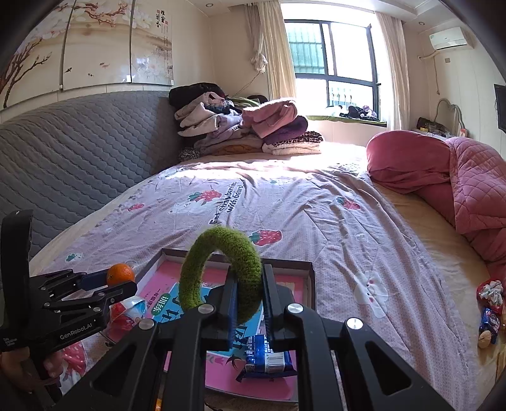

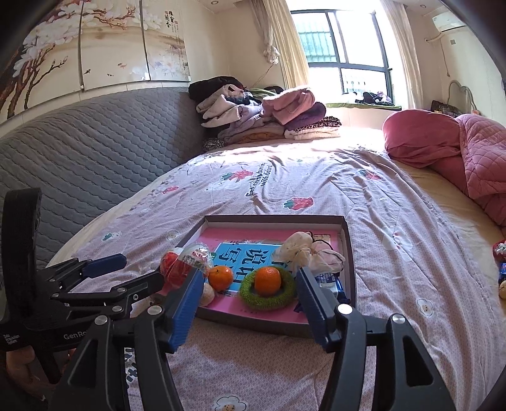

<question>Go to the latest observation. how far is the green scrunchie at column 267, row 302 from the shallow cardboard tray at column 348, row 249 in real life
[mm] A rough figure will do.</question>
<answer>152 millimetres</answer>
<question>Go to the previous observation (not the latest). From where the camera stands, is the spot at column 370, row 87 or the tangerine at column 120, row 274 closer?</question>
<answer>the tangerine at column 120, row 274</answer>
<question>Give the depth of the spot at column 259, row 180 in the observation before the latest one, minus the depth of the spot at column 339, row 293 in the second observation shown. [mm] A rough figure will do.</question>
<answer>505 millimetres</answer>
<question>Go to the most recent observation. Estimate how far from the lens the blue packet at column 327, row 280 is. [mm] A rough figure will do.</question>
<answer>224 millimetres</answer>
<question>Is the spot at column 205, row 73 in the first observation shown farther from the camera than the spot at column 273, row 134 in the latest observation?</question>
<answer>yes</answer>
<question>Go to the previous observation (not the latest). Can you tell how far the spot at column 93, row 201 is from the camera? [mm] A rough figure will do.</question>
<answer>660 millimetres</answer>
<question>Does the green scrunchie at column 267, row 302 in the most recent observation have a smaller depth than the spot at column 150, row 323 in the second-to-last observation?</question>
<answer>no</answer>
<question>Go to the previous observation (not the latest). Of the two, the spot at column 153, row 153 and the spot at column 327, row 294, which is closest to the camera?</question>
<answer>the spot at column 327, row 294</answer>
